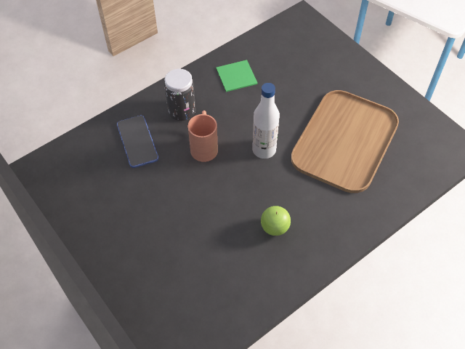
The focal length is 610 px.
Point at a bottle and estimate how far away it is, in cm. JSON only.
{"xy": [266, 123], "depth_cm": 141.0}
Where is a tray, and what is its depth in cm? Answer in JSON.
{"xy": [345, 141], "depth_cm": 155.1}
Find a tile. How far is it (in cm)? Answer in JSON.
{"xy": [236, 75], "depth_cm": 167.3}
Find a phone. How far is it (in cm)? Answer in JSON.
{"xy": [137, 141], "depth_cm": 154.7}
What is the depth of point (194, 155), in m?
1.514
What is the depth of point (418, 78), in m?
2.819
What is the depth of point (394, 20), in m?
3.030
